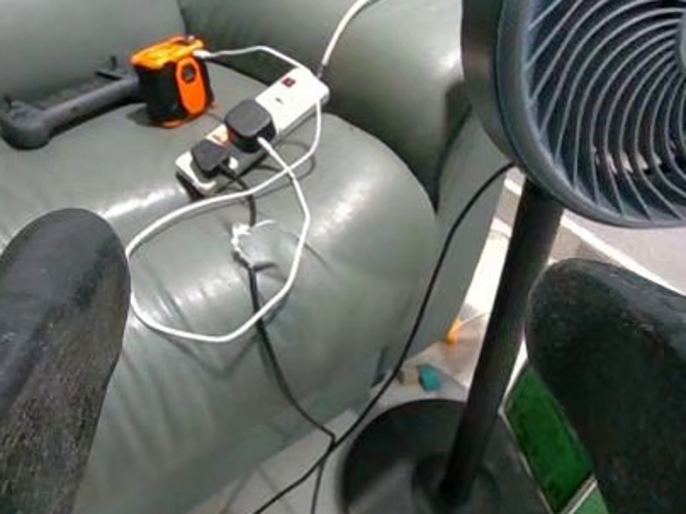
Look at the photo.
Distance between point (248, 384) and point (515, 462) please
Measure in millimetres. Approximately 488 mm
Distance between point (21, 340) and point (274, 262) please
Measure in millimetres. Approximately 576 mm
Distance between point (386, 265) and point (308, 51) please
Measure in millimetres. Approximately 301 mm
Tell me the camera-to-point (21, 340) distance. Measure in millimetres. Approximately 65 mm
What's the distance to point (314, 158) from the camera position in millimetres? Approximately 734 mm
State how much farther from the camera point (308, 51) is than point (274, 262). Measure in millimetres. Approximately 187 mm
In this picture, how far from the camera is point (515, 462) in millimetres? Approximately 964 mm
